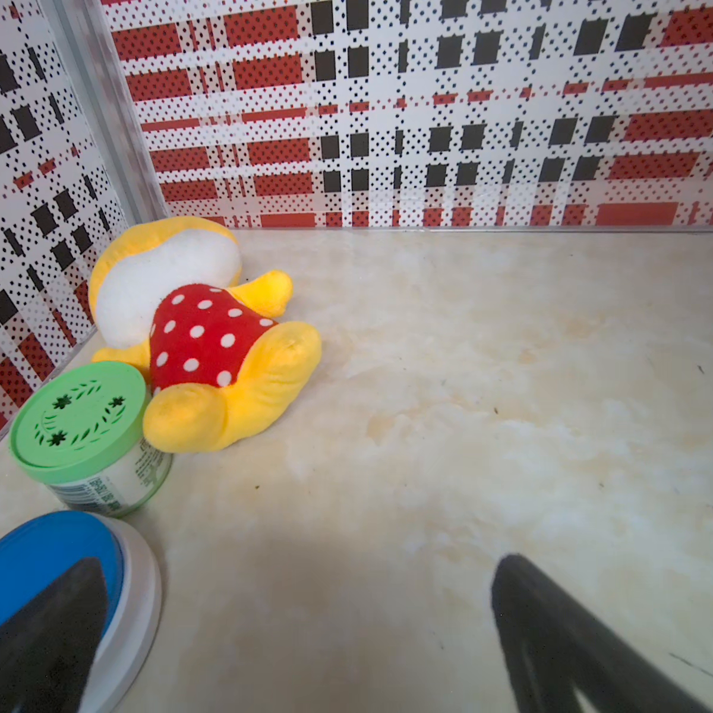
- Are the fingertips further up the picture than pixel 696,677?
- yes
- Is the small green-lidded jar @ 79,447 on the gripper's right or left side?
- left
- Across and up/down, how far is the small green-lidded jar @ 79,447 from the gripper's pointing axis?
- 10.6 cm left, 3.8 cm down
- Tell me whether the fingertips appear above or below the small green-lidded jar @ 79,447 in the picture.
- below
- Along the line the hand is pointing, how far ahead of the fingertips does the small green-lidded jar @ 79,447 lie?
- 9.2 cm
